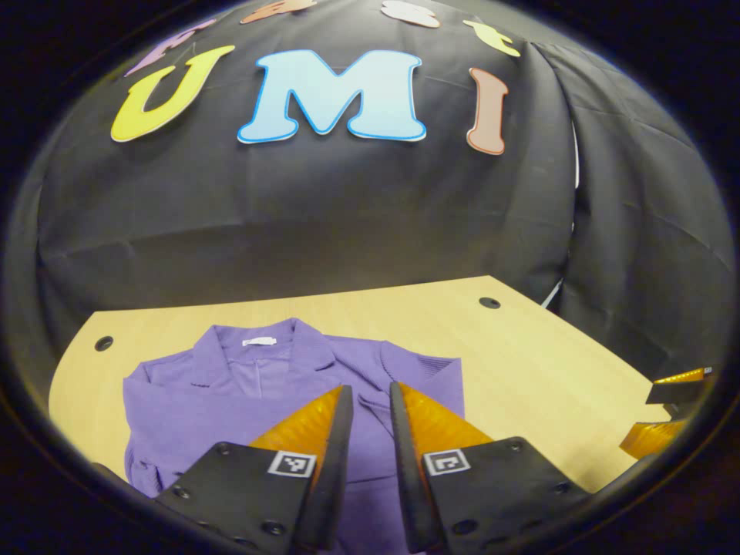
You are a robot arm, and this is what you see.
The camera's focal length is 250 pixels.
Question: Under 30 cm from the camera, the black cloth wall near 338,216?
Answer: No

Question: What's the range from the camera to the spot at pixel 419,227? Answer in cm.
Answer: 45.0 cm

Question: What depth does the camera see the spot at pixel 190,418 at? Answer in cm.
Answer: 19.3 cm

Question: Judge whether the spot at pixel 486,292 lies more than 30 cm away from the camera.
Answer: Yes

Question: The spot at pixel 410,311: less than 120 cm from camera?
Answer: Yes

